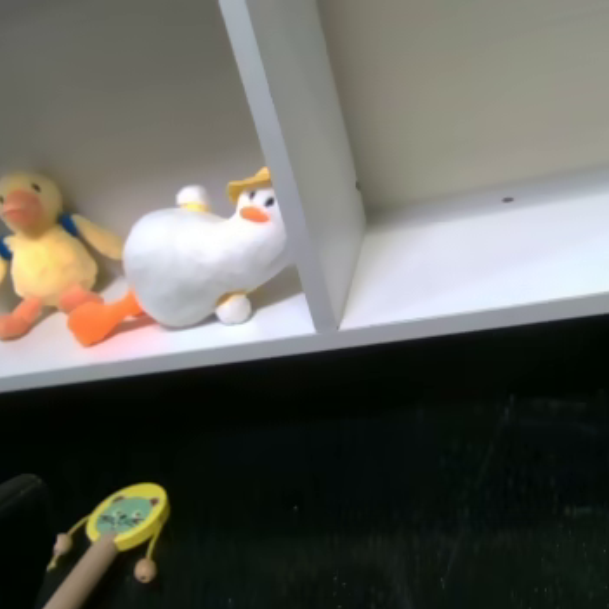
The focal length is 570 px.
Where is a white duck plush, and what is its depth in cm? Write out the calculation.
Location: (200, 259)
Endpoints: (160, 210), (189, 325)
Size in the image = √((189 − 160)² + (325 − 210)²) = 119 px
Physical size ≈ 7.5 cm
Depth = focal length × physical size / size in the image = 570 × 7.5 / 119 = 35.9 cm
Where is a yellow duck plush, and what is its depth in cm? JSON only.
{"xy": [42, 252], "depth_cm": 45.0}
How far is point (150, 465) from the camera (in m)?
0.400
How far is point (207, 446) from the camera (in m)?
0.403
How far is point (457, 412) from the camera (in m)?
0.368
